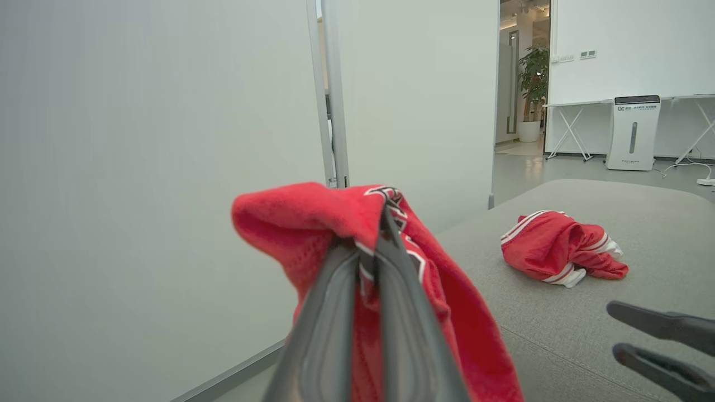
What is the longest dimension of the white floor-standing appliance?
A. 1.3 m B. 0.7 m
B.
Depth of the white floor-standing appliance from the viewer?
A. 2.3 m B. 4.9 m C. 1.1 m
A.
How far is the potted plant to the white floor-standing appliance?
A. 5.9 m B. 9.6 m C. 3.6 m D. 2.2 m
D.
